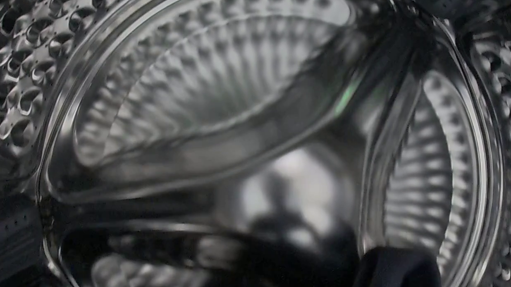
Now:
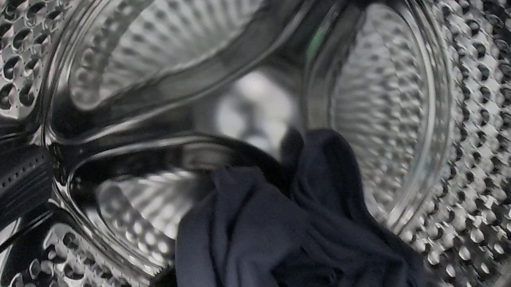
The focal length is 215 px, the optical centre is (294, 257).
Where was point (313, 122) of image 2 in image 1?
[368, 215]
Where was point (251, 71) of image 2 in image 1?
[293, 149]
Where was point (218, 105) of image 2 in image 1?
[250, 186]
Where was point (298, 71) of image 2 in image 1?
[353, 153]
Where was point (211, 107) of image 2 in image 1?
[241, 189]
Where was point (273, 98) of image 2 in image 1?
[321, 184]
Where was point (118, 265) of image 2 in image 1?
out of view
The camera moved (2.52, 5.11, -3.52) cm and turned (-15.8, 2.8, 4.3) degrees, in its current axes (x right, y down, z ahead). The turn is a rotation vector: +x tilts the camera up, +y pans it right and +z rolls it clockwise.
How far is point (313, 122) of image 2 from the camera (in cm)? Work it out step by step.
Same point in image 1: (368, 215)
Lens distortion: too large to triangulate
Depth by eye ~ 18.3 cm
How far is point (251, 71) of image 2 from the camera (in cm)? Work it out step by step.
Same point in image 1: (293, 149)
Lens distortion: too large to triangulate
Depth by eye ~ 14.8 cm
